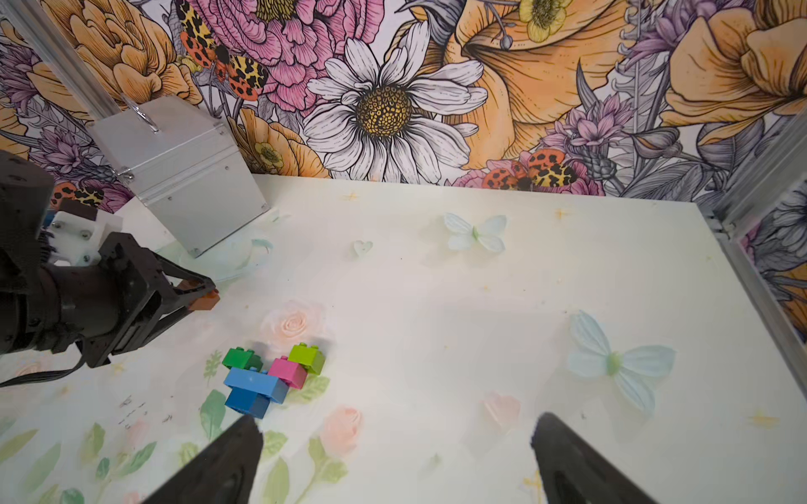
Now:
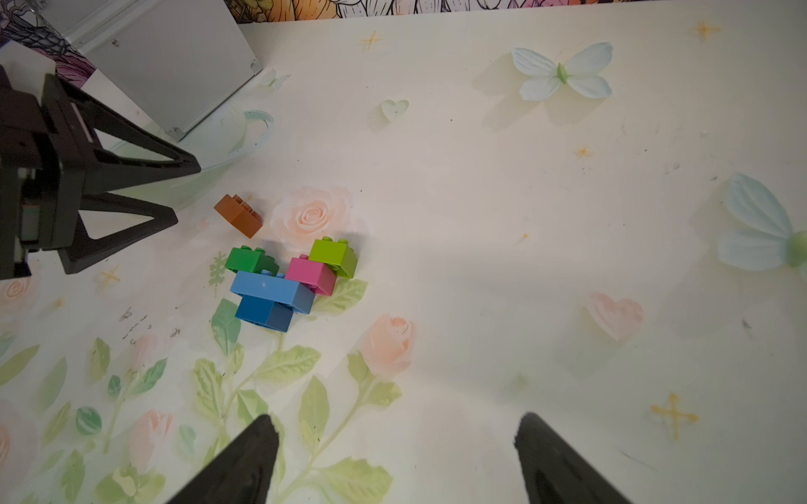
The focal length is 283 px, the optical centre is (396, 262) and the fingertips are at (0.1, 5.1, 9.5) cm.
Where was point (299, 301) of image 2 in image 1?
[276, 393]
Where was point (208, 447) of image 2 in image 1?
out of view
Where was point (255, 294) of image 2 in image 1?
[243, 387]
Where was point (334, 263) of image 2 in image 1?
[306, 363]
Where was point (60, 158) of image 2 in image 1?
[162, 295]
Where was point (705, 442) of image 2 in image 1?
out of view
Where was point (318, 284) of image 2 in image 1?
[292, 379]
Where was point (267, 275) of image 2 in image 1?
[254, 371]
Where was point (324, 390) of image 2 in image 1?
[287, 469]
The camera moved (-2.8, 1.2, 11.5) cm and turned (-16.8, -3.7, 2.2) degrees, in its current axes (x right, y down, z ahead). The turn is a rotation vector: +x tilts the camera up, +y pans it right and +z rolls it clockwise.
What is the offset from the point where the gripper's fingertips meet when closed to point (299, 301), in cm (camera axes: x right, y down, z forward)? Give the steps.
Same point in image 1: (276, 393)
Lens distortion: small, but non-square pixels can throw off triangulation
Estimated depth ≈ 24.5 cm
Right of the camera ≈ -8.4 cm
Down from the camera ≈ 3.1 cm
From the fingertips = (right, down, depth) - fingertips = (-8.4, 3.1, 24.5) - (0.1, 5.1, 9.5) = (-8.5, -2.0, 15.0) cm
Is that point where the fingertips would close? no
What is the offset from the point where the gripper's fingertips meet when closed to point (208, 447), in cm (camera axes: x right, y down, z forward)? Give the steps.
Same point in image 1: out of view, so can't triangulate
Estimated depth ≈ 23.6 cm
Right of the camera ≈ -15.7 cm
Down from the camera ≈ 14.4 cm
From the fingertips = (right, down, depth) - fingertips = (-15.7, 14.4, 23.6) - (0.1, 5.1, 9.5) = (-15.8, 9.3, 14.1) cm
Is that point where the fingertips would close? no
